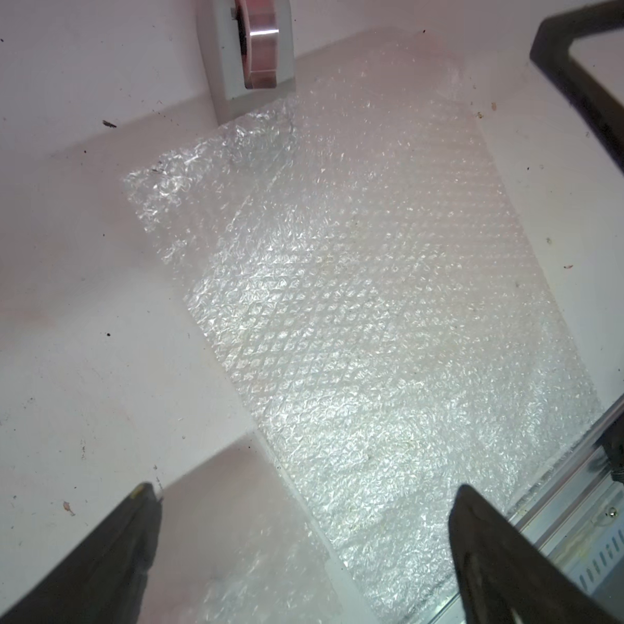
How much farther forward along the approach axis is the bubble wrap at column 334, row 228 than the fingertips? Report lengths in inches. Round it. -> About 9 inches.
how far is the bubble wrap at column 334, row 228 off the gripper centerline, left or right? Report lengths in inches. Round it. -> Right 1 inch.
